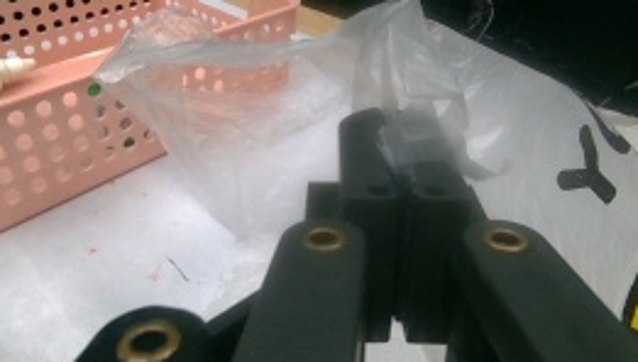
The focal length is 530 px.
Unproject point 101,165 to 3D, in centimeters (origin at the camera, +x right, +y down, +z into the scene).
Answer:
(-13.8, -1.1, 34.5)

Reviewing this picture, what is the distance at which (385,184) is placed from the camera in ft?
0.280

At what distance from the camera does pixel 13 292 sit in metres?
0.287

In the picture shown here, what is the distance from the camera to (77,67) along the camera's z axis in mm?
489

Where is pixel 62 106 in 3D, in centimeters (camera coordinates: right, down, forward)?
(-14.6, -4.3, 30.5)

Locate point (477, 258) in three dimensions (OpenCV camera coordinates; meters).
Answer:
(0.020, 0.010, 0.068)

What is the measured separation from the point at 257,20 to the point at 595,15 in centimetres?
157.8

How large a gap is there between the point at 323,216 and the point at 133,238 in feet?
0.846

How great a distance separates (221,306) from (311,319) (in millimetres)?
229

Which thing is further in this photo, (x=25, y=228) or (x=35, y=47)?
(x=35, y=47)

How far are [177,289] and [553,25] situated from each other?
179.0cm

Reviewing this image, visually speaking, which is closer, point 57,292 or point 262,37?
point 57,292

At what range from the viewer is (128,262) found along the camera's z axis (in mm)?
303

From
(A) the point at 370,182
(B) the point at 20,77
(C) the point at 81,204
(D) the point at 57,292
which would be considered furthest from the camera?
(B) the point at 20,77

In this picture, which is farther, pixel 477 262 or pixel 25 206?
pixel 25 206

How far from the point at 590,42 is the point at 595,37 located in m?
0.025

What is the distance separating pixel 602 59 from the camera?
1.633 meters

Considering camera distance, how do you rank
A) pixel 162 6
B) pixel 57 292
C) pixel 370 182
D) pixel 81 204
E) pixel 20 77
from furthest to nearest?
pixel 162 6 → pixel 20 77 → pixel 81 204 → pixel 57 292 → pixel 370 182

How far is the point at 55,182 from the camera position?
32.7cm

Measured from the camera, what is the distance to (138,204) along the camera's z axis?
1.117 feet

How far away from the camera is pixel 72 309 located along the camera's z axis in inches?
10.92

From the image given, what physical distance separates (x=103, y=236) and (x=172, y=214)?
1.58 inches

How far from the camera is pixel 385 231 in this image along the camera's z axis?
8.2 cm
